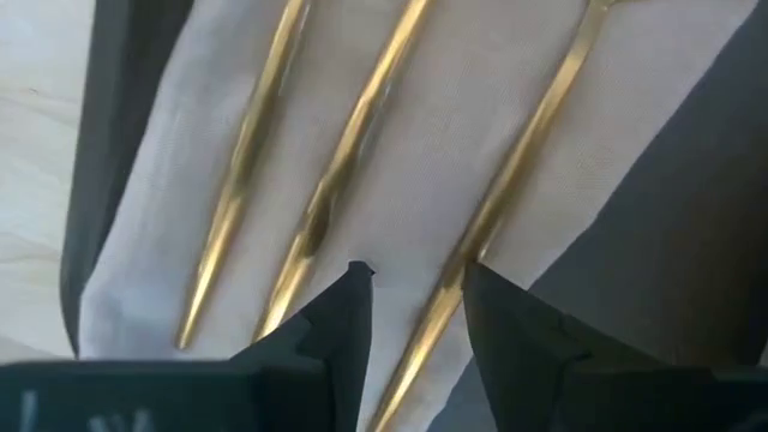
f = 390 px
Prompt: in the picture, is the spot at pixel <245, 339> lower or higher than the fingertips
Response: lower

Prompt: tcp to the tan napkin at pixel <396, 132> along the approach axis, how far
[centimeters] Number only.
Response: 0.8

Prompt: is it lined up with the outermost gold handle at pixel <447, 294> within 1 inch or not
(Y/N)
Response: Y

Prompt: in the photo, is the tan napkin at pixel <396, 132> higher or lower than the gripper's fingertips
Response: higher

